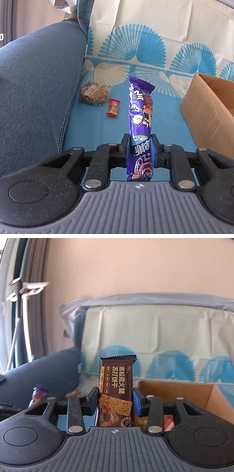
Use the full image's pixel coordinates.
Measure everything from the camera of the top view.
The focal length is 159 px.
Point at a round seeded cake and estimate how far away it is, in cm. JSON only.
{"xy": [94, 93], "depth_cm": 41.5}
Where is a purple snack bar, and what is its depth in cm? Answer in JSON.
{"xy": [140, 110], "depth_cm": 15.2}
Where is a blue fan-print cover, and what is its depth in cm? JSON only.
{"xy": [167, 119], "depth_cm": 44.2}
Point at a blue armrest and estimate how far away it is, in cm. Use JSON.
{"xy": [28, 93], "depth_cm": 16.1}
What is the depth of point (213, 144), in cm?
31.1
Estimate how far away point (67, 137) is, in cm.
30.8
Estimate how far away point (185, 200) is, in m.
0.051
